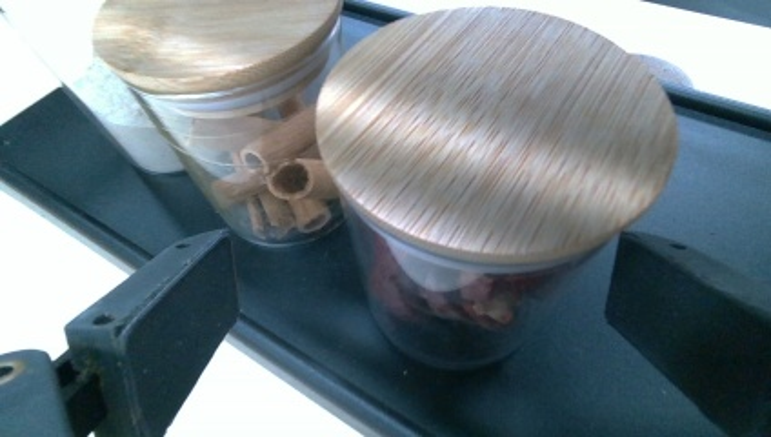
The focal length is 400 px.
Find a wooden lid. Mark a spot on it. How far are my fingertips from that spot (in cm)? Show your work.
Where the fingertips would meet: at (415, 248), depth ≈ 11.2 cm
Wooden lid: at (497, 128), depth ≈ 7.4 cm
Ahead = object depth - fingertip depth = 7.4 - 11.2 = -3.8 cm
Right of the fingertips ≈ 1.2 cm
Down from the fingertips ≈ -2.5 cm
Straight-line distance = √(ahead² + right² + down²) = √((-3.8)² + 1.2² + (-2.5)²) = 4.7 cm
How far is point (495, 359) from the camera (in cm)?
13.0
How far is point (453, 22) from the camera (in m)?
0.09
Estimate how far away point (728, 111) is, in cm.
18.9
